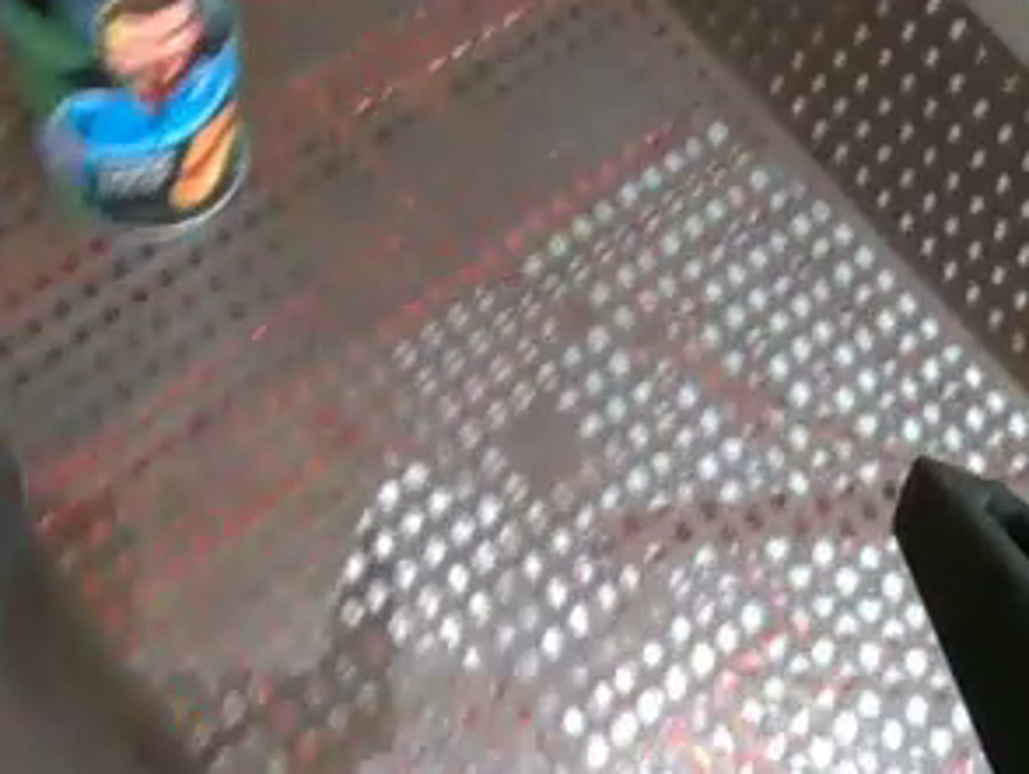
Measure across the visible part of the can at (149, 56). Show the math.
Actual size ≈ 5.6 cm
Edges: (18, 61), (238, 53)
Size in pixels = √((238 - 18)² + (61 - 53)²) = 220 px
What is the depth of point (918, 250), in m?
0.375
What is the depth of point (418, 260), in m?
0.378
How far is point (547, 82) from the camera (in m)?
0.393
